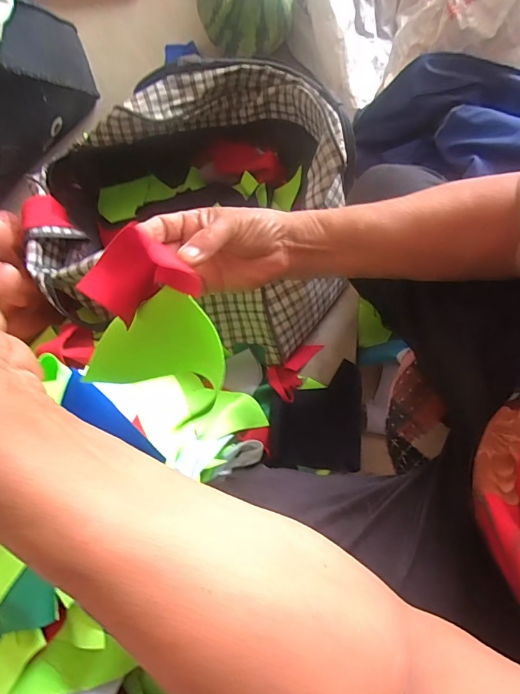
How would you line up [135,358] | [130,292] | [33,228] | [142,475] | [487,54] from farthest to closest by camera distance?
[487,54], [33,228], [135,358], [130,292], [142,475]

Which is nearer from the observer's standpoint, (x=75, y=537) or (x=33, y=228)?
(x=75, y=537)

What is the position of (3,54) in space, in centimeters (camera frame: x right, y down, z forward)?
(-33.1, -37.7, 53.7)

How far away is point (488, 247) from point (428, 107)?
16.53 inches

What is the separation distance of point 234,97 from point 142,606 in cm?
67.3

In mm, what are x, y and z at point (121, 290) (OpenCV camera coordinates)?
(-100, -40, 298)

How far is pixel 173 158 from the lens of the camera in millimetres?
890

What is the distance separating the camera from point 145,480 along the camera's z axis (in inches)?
6.52

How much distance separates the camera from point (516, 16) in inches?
23.52

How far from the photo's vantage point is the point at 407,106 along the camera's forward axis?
64.5cm

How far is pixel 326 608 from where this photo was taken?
16.0 centimetres

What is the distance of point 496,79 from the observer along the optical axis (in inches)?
23.07

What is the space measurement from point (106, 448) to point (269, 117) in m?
0.613

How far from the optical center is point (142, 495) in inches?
6.19

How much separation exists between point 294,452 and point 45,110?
2.123 ft

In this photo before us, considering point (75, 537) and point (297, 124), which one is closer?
point (75, 537)

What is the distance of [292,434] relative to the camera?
24.85 inches

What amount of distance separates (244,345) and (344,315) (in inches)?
7.33

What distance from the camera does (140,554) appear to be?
14.0cm

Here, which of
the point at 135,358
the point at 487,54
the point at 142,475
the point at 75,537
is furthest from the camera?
the point at 487,54

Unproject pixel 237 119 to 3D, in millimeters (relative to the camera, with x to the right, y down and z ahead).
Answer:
(-34, -355, 649)

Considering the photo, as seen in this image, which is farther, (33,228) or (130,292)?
(33,228)

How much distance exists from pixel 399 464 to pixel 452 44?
2.031 feet
